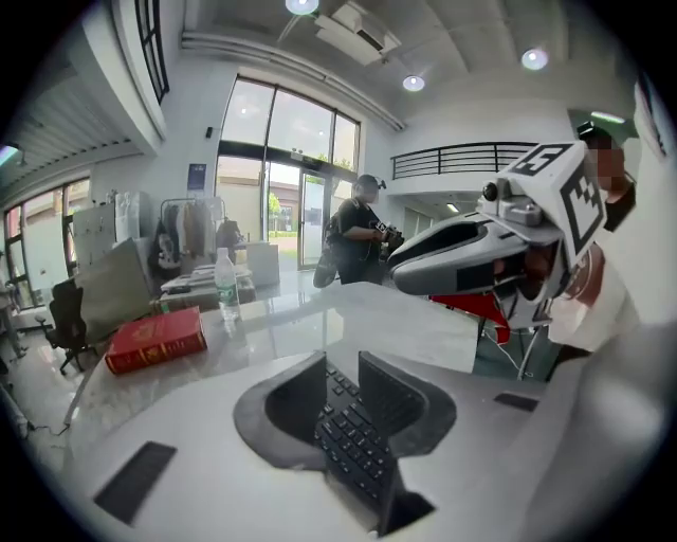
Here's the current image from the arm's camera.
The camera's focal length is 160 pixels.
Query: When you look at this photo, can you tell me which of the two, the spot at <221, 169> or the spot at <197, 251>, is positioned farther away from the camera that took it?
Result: The spot at <221, 169>.
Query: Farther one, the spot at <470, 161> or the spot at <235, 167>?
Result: The spot at <470, 161>.
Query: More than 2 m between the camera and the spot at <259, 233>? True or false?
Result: True.
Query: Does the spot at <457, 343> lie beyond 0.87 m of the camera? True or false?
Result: False.
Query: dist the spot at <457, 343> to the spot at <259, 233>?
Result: Approx. 3.63 m.
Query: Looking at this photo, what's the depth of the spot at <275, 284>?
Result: Approx. 3.08 m.
